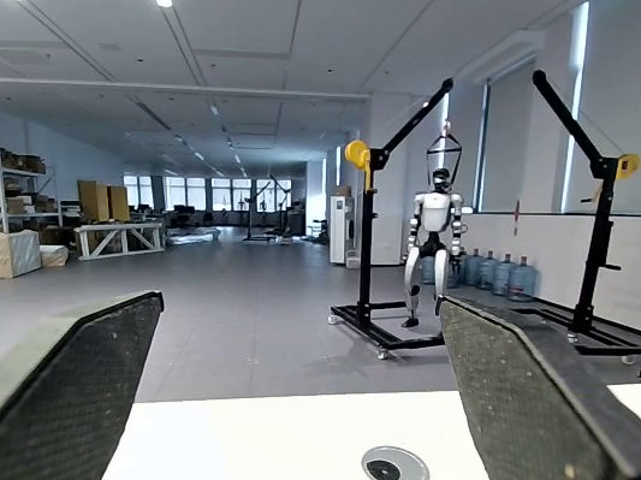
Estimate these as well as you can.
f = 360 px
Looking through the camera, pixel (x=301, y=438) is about 14 inches away.
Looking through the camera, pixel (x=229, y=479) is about 12 inches away.
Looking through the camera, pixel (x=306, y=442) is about 14 inches away.
